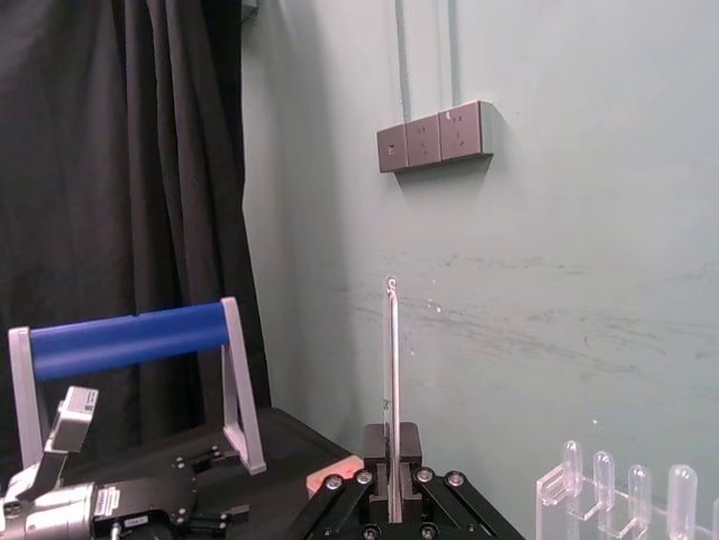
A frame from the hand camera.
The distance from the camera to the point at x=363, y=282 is 1.110m.
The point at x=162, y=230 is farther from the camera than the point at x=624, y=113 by 0.541m.
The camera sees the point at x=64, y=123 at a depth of 1.155m.
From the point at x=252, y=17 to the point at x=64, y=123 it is 0.639m.
